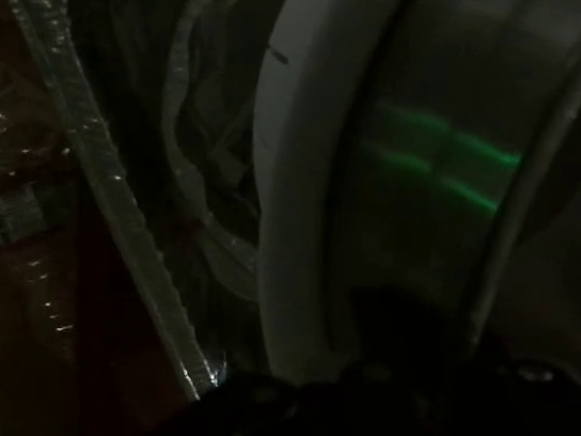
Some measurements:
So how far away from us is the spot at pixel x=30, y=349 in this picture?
529 mm
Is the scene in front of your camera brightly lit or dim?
Very dim
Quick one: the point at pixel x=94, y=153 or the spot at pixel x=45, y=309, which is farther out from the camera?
the spot at pixel x=45, y=309
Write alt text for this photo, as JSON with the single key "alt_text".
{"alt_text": "A dark close-up of a pale curved object with green streaks of light beside it, and shiny, crinkled surfaces to the left."}
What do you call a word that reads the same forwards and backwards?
A word that reads the same in both directions is called a palindrome.
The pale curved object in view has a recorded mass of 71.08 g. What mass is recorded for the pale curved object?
Its recorded mass is 71.08 g.
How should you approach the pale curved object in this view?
Move in slowly and close the gripper gently, because it's hard to make out its edges in this light.
